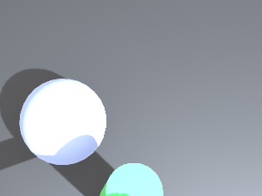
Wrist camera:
Checking: how far is the ball at [62, 122] from my camera right now? Report lengths in centimeters.
Answer:
The ball at [62, 122] sits about 18.5 centimeters away.
How far away from the viewer does the cylinder at [131, 192] sit? Report lengths in centimeters.
Answer:
The camera is 15.0 centimeters from the cylinder at [131, 192].
Nearer to camera: pixel [134, 149], or pixel [80, 104]?
Answer:
Pixel [80, 104], by the look of it.
what depth is pixel [222, 72] at
Report lengths in centimeters.
Answer:
Approximately 24.6 centimeters.
How far is pixel [244, 144] from where the picture was taken? Report lengths in centimeters.
Answer:
Estimated at 23.5 centimeters.
